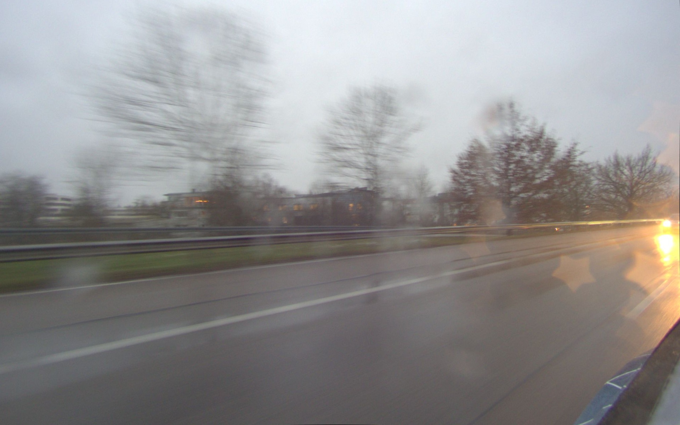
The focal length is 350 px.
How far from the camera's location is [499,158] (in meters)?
34.8

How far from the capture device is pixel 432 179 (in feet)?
166

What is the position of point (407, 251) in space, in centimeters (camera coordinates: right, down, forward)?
(256, 147, 1244)

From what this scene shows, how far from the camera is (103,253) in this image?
25.4ft

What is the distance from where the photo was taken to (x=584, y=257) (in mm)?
10976

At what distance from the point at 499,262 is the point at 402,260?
278cm

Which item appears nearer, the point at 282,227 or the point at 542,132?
the point at 282,227

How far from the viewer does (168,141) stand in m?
12.5

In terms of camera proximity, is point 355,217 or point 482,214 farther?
point 355,217

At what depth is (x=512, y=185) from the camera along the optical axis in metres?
31.0

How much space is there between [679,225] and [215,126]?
32.6 metres

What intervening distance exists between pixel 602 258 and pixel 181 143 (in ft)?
46.0

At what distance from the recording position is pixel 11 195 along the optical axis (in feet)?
161

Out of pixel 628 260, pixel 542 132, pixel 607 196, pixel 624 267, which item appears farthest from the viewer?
pixel 607 196

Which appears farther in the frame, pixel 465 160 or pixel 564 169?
pixel 465 160

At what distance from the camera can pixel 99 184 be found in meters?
21.6

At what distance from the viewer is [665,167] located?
53.1 metres

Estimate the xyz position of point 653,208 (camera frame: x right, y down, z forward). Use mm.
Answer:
(48887, -79, 53983)

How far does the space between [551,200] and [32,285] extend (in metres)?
36.6

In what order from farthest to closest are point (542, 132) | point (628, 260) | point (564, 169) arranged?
point (542, 132)
point (564, 169)
point (628, 260)

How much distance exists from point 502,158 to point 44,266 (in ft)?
105

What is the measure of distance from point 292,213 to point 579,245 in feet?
81.5

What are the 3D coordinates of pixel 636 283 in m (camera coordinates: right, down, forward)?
(6.12, 1.47, 7.16)
